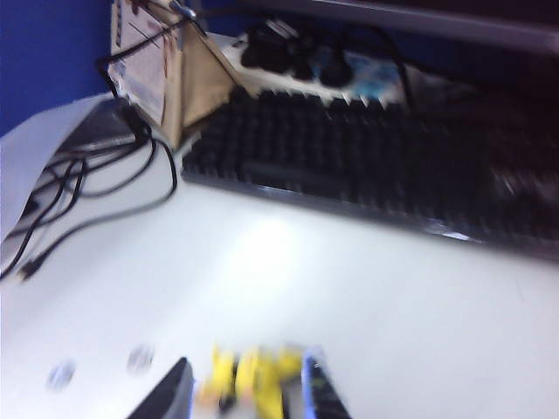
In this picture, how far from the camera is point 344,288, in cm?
32.1 cm
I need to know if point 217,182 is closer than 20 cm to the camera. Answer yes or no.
no
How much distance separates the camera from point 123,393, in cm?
29.0 cm
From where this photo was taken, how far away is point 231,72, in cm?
45.7 cm
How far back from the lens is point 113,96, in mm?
503 mm
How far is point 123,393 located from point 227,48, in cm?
43.4 cm
